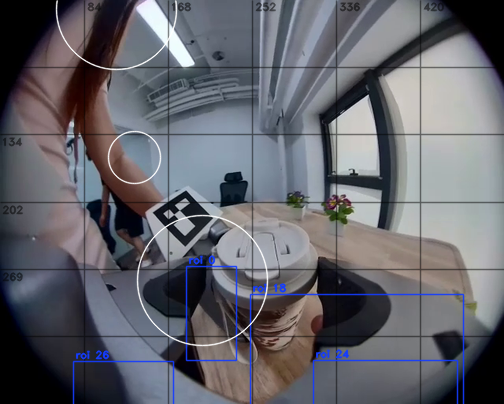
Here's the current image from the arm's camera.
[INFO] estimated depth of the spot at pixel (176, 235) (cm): 13
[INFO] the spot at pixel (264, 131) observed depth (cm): 237
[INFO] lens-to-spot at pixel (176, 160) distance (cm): 246
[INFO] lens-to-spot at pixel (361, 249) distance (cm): 29
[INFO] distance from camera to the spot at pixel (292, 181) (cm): 224
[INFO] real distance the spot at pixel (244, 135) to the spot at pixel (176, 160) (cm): 175
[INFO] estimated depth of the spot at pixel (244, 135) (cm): 238
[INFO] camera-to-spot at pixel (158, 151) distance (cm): 240
